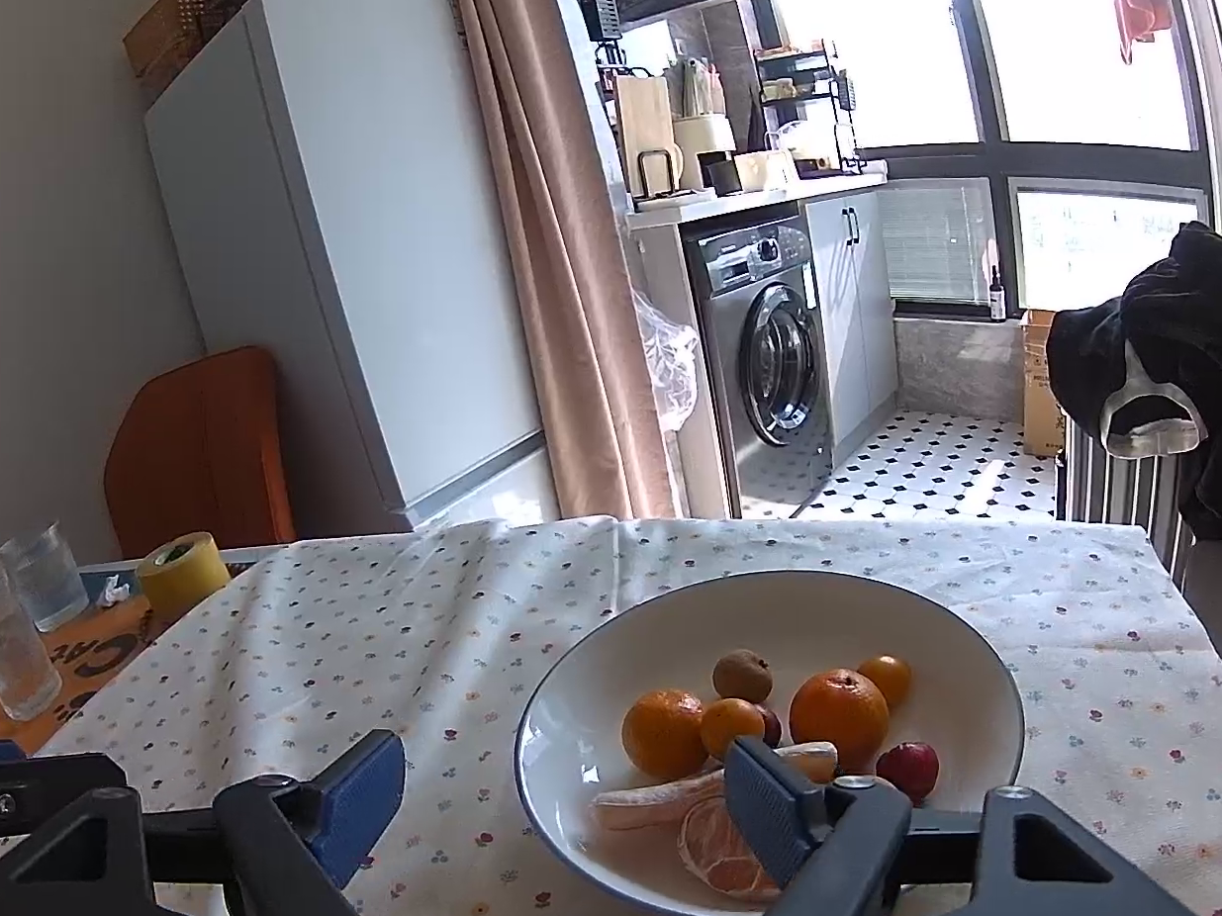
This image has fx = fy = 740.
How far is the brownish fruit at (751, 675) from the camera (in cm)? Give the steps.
True span ≈ 2.7 cm
Opposite edges: (714, 669), (773, 680)
Span in pixels = √((773 − 714)² + (680 − 669)²) = 60 px
Distance from the camera = focal length × true span ÷ span in pixels = 740 × 2.7 ÷ 60 = 33.3 cm
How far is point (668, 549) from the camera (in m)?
0.494
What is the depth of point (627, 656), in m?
0.353
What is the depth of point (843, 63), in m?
2.071
